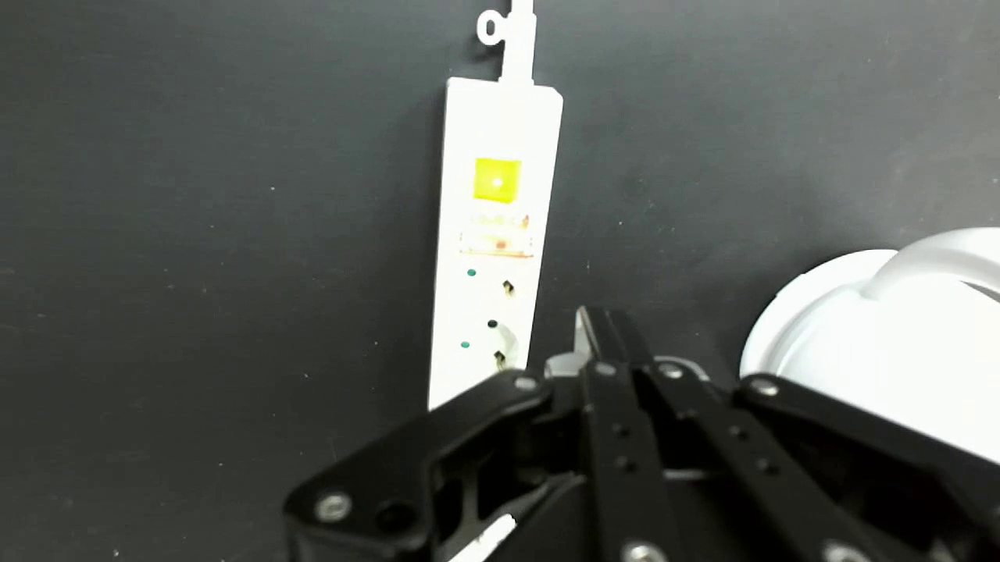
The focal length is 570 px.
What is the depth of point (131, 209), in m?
0.286
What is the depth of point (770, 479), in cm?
8.6
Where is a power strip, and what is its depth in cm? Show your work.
Position in the image: (501, 114)
Edge pixels: (440, 202), (547, 208)
Size in pixels = √((547 − 440)² + (208 − 202)²) = 107 px
True size ≈ 5.3 cm
Distance = focal length × true size / size in pixels = 570 × 5.3 / 107 = 28.2 cm
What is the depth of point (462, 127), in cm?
26.3
